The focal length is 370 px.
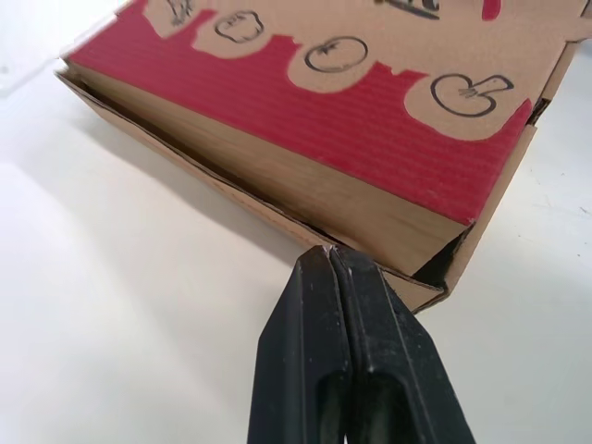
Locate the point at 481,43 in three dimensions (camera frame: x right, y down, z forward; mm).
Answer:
(65, -63, 126)

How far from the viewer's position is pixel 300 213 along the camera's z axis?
0.443ft

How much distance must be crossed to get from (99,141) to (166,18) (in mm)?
70

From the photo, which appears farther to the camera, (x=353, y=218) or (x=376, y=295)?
(x=353, y=218)

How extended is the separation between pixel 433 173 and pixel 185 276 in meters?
0.103

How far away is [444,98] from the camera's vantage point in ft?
0.377

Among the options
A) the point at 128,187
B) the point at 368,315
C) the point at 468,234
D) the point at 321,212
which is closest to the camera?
the point at 368,315

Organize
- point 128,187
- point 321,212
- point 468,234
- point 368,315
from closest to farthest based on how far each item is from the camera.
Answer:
point 368,315 → point 468,234 → point 321,212 → point 128,187

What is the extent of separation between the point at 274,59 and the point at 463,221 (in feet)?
0.303

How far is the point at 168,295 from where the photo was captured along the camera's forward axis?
14.6 cm

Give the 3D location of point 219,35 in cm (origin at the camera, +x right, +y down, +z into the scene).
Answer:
(-3.2, -7.9, 15.2)

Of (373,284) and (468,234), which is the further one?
(468,234)

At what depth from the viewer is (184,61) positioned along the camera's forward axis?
146mm

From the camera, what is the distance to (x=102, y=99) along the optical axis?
0.168 metres

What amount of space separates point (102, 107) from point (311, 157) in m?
0.110

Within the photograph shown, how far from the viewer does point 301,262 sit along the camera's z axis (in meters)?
0.090

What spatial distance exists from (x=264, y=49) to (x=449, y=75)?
0.228ft

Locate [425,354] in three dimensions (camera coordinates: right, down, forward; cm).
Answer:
(2.2, 2.2, 6.1)

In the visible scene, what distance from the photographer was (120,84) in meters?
0.148

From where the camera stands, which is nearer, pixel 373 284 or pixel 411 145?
pixel 373 284

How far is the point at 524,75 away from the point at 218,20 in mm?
121

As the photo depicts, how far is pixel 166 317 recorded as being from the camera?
0.142 metres

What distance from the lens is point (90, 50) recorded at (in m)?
0.160
